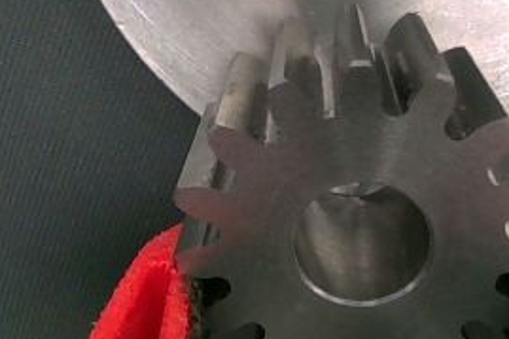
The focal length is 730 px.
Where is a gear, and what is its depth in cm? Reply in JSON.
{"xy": [356, 220], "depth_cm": 9.4}
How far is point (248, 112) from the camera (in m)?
0.080
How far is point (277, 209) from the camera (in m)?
0.078
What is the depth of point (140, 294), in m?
0.078
